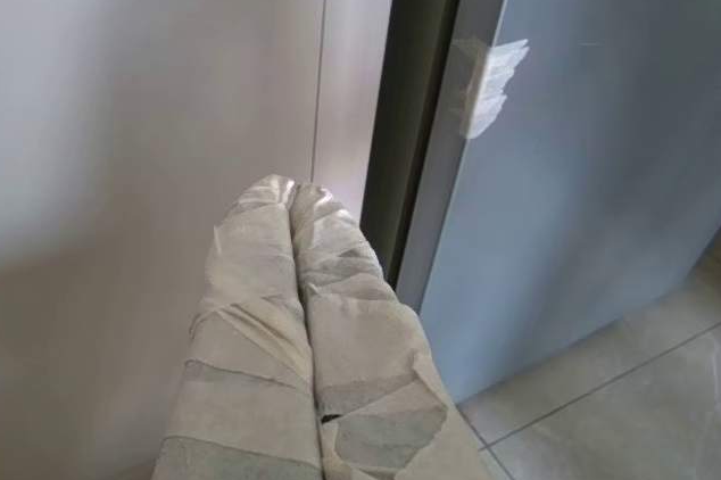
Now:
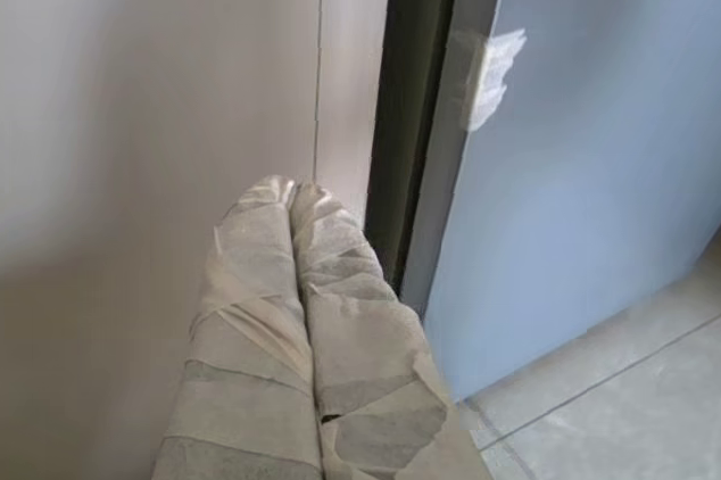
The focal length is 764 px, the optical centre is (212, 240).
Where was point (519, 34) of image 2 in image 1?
[521, 44]
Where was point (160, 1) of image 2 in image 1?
out of view
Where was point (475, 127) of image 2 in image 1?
[474, 135]
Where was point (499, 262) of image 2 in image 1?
[493, 270]
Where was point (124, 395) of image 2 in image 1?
[114, 392]
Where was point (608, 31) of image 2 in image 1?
[609, 44]
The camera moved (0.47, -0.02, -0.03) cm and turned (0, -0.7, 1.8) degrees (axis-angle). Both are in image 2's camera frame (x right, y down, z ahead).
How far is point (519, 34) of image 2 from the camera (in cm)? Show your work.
Same point in image 1: (521, 44)
Lens distortion: small
Without the rotation = (521, 44) rotated by (0, 0.7, -1.8) degrees = (526, 33)
Shift in x = 526 - 519 = 7 px, too small to triangulate
Depth ≈ 62.4 cm
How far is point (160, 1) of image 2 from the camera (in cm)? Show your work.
Same point in image 1: out of view, so can't triangulate
Depth ≈ 54.8 cm
